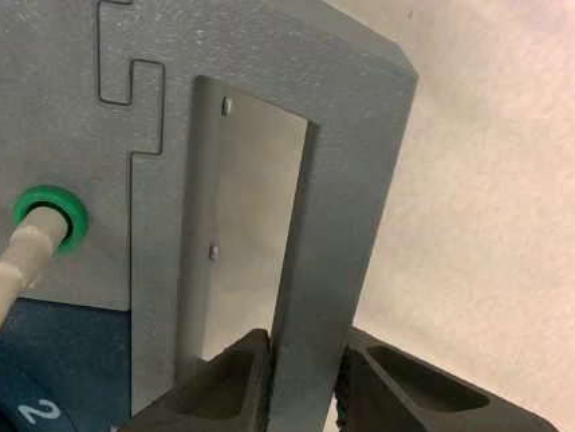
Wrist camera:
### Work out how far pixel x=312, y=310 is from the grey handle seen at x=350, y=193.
27 mm.

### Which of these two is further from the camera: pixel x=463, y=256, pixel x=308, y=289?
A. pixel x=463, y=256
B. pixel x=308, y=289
A

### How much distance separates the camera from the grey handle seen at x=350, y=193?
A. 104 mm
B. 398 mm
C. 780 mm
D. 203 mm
A

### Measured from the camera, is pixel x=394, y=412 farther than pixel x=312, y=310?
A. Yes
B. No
B

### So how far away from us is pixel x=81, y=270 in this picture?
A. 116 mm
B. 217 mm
A

